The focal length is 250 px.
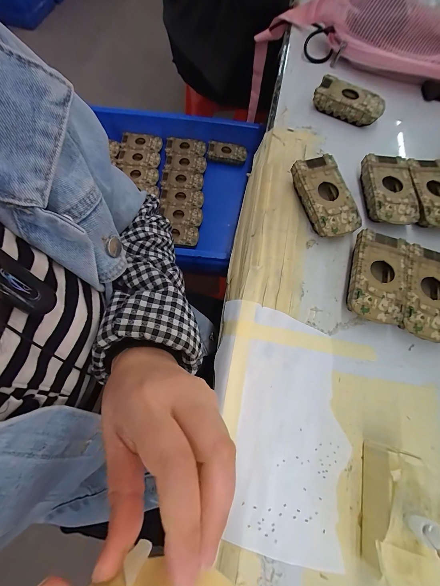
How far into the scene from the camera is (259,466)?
201mm

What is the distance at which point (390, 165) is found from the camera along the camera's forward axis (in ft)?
0.988

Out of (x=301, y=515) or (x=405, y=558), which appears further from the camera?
(x=301, y=515)

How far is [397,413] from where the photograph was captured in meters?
0.221

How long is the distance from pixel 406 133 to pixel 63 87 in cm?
51.7

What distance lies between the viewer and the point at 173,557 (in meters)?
0.097

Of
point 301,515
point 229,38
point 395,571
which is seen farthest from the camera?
point 229,38

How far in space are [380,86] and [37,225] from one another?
53.2 cm

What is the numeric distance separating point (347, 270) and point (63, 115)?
10.83 inches

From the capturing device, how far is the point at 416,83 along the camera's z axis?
390 mm

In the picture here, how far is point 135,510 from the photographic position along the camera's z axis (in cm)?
12.6

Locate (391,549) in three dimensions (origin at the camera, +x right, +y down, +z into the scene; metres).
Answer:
(0.111, 0.167, 0.160)

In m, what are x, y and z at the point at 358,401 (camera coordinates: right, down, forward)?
(0.125, 0.098, 0.223)

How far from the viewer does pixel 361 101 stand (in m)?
0.341

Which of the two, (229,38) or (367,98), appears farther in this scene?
(229,38)

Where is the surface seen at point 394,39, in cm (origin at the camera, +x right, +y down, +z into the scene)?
(27.0, -39.2, 38.2)

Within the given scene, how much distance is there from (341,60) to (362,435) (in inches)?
21.12

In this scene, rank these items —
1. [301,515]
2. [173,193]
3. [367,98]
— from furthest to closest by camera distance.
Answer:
[173,193]
[367,98]
[301,515]

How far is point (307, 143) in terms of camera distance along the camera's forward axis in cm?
34.1

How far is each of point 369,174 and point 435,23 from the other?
1.052 feet

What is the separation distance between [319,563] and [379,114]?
1.627 feet

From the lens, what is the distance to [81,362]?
7.53 inches

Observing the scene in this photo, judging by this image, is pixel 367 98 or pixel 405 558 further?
pixel 367 98
